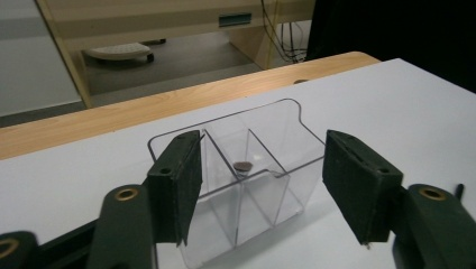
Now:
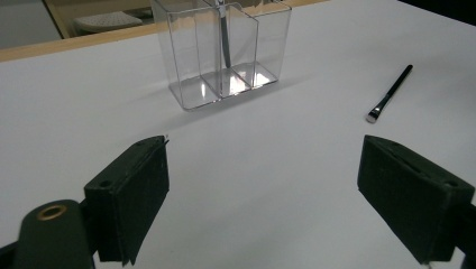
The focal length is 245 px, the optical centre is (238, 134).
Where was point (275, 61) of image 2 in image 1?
[304, 198]
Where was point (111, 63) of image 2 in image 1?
[105, 170]
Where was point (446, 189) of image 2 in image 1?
on the gripper
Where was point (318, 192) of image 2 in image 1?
out of view
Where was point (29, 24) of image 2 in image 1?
[36, 57]
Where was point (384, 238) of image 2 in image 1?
out of view
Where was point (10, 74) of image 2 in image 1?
out of view
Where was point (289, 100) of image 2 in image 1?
[319, 247]
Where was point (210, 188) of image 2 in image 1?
out of view
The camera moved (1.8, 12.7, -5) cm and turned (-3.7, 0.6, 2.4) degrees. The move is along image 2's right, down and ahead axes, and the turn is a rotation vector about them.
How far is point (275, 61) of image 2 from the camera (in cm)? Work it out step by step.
Match in image 1: (304, 198)
Lens distortion: small
Without the rotation = (304, 198) rotated by (3.7, -0.6, -2.4) degrees = (303, 179)
Parallax in y = 179 - 61 = 118 px
Pixels from centre = 179 - 134 = 45 px
Depth = (focal length × move down - pixels from centre × move ahead) / parallax = (245 × 12.7 - 45 × (-5)) / 118 = (3111.5 - (-225)) / 118 = 3336.5 / 118 = 28.3 cm
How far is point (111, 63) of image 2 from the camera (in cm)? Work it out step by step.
Match in image 1: (105, 170)
Lens distortion: small
Without the rotation = (105, 170) rotated by (3.7, -0.6, -2.4) degrees = (104, 160)
Parallax in y = 160 - 63 = 97 px
Pixels from centre = 160 - 134 = 26 px
Depth = (focal length × move down - pixels from centre × move ahead) / parallax = (245 × 12.7 - 26 × (-5)) / 97 = (3111.5 - (-130)) / 97 = 3241.5 / 97 = 33.4 cm
